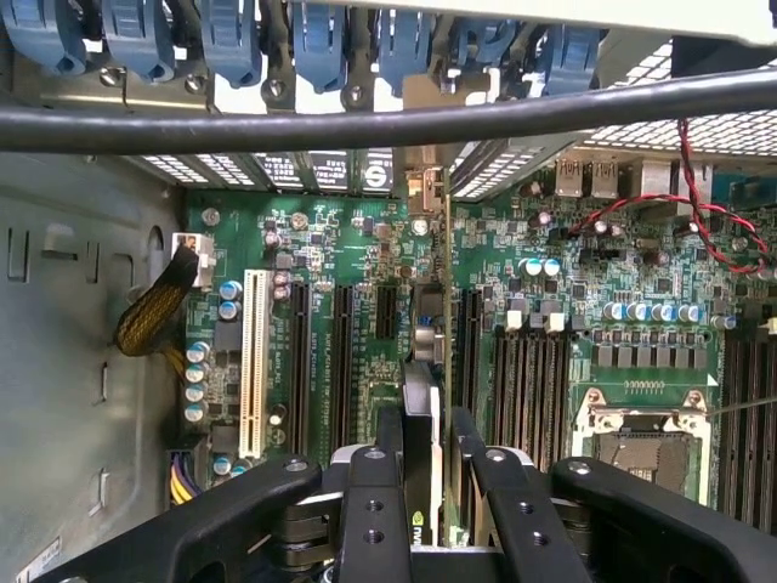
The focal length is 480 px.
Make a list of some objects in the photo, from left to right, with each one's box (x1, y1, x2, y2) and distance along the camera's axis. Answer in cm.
blue plastic clip: [0, 0, 86, 75]; 10.4 cm
blue plastic clip: [102, 0, 175, 83]; 10.4 cm
cylindrical capacitor: [185, 362, 209, 384]; 22.1 cm
cylindrical capacitor: [185, 383, 205, 403]; 22.1 cm
cylindrical capacitor: [186, 341, 210, 363]; 22.2 cm
blue plastic clip: [202, 0, 262, 89]; 10.7 cm
cylindrical capacitor: [219, 281, 243, 301]; 22.4 cm
cylindrical capacitor: [219, 301, 242, 321]; 22.4 cm
white PCI slot: [239, 270, 272, 458]; 21.9 cm
black memory slot: [289, 282, 311, 454]; 22.6 cm
blue plastic clip: [293, 2, 346, 94]; 10.7 cm
black memory slot: [330, 285, 355, 453]; 22.8 cm
blue plastic clip: [378, 10, 432, 97]; 11.0 cm
blue plastic clip: [455, 18, 518, 69]; 11.4 cm
cylindrical capacitor: [518, 257, 543, 277]; 23.2 cm
blue plastic clip: [540, 26, 600, 96]; 11.2 cm
cylindrical capacitor: [603, 302, 624, 321]; 23.5 cm
cylindrical capacitor: [626, 302, 647, 322]; 23.6 cm
cylindrical capacitor: [677, 305, 701, 323]; 24.0 cm

